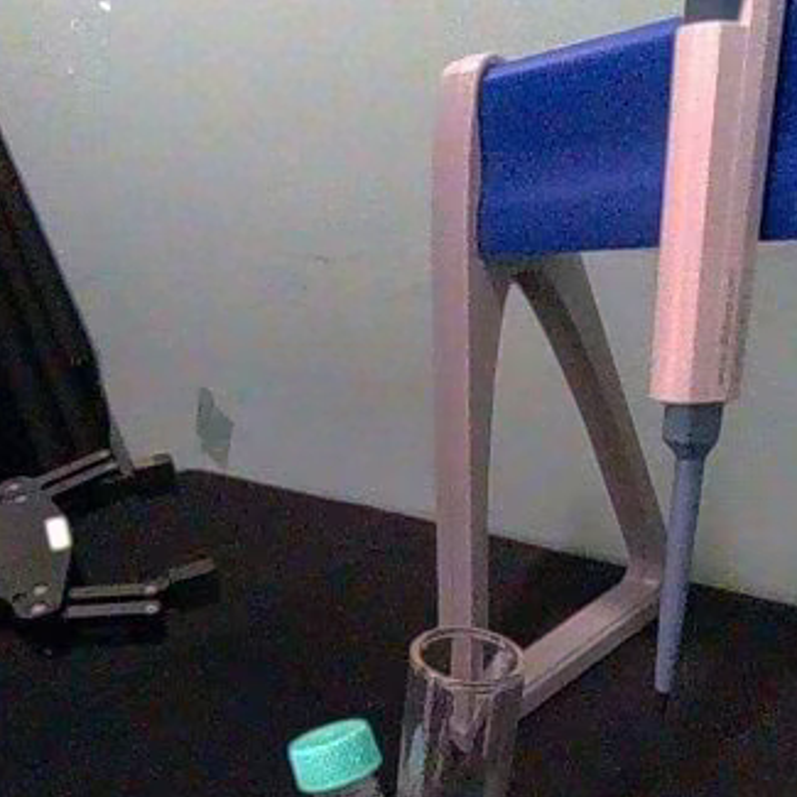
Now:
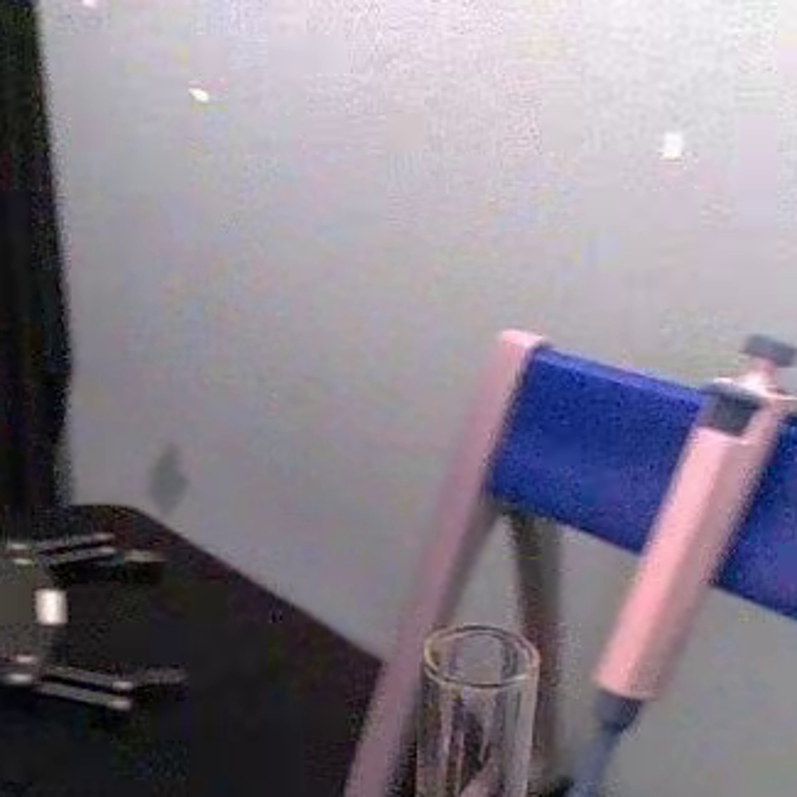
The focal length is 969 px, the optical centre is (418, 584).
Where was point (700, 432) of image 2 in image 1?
[683, 35]
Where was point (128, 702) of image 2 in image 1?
[158, 604]
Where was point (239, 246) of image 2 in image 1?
[194, 147]
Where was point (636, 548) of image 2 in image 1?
[657, 235]
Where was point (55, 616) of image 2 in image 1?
[66, 541]
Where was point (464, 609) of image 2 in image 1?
[531, 439]
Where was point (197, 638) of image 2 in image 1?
[272, 561]
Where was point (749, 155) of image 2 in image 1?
out of view
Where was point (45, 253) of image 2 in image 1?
[31, 242]
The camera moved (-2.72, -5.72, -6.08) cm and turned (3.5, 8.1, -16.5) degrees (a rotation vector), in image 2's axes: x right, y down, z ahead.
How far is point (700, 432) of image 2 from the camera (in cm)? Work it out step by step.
Same point in image 1: (683, 35)
Lens distortion: small
Corrected for the turn = (683, 35) rotated by (-3.5, -8.1, 16.5) degrees = (662, 200)
Parallax in y = 200 - 432 = -232 px
Pixels from centre = 200 - 584 = -384 px
Depth = (focal length * move down - pixels from centre * move ahead) / parallax = (969 * (-5.72) - (-384) * (-6.08)) / (-232) = (-5542.68 - 2334.72) / (-232) = -7877.4 / (-232) = 34.0 cm
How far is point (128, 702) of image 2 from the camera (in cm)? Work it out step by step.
Same point in image 1: (158, 604)
Lens distortion: small
Corrected for the turn = (158, 604) rotated by (-3.5, -8.1, 16.5) degrees = (3, 566)
Parallax in y = 566 - 702 = -136 px
Pixels from centre = 566 - 584 = -18 px
Depth = (focal length * move down - pixels from centre * move ahead) / parallax = (969 * (-5.72) - (-18) * (-6.08)) / (-136) = (-5542.68 - 109.44) / (-136) = -5652.12 / (-136) = 41.6 cm
